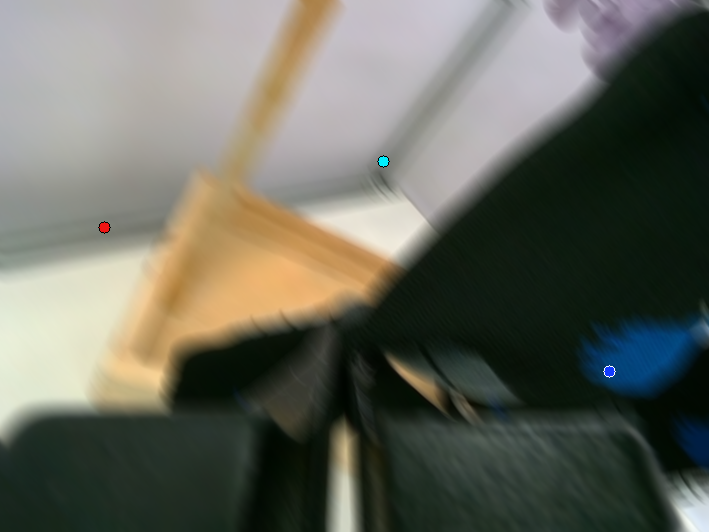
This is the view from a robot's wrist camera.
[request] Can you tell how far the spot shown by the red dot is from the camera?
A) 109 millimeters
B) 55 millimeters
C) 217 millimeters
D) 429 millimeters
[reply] D
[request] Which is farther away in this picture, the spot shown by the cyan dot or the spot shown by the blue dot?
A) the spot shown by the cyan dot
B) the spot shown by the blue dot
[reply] A
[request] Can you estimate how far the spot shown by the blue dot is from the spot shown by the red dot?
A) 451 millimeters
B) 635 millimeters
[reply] A
